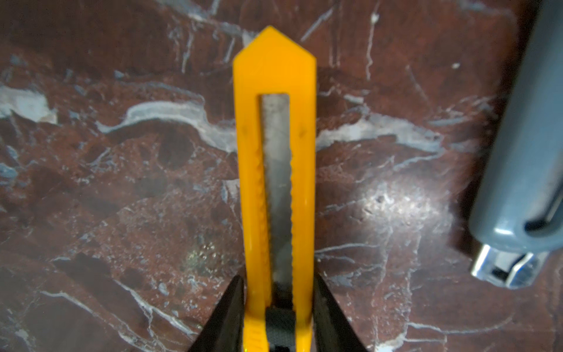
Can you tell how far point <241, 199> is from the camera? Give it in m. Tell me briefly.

It's about 0.075 m away.

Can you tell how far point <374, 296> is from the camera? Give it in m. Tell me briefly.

It's about 0.093 m away.

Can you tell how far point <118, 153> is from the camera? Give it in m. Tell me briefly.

It's about 0.082 m away.

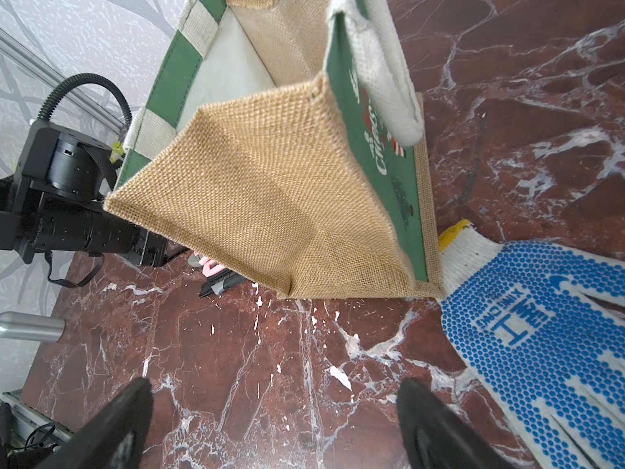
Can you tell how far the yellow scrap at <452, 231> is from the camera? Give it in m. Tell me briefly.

It's about 0.306 m away.

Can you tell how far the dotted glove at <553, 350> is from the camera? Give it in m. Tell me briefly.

It's about 0.248 m away.

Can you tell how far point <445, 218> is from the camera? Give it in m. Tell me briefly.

It's about 0.321 m away.

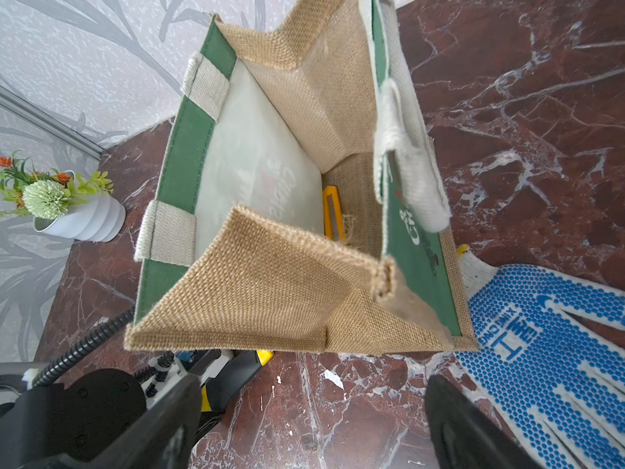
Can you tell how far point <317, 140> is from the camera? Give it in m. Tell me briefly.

It's about 0.311 m away.

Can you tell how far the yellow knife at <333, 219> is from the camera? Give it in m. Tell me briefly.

It's about 0.366 m away.

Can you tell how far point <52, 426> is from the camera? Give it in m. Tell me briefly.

It's about 0.159 m away.

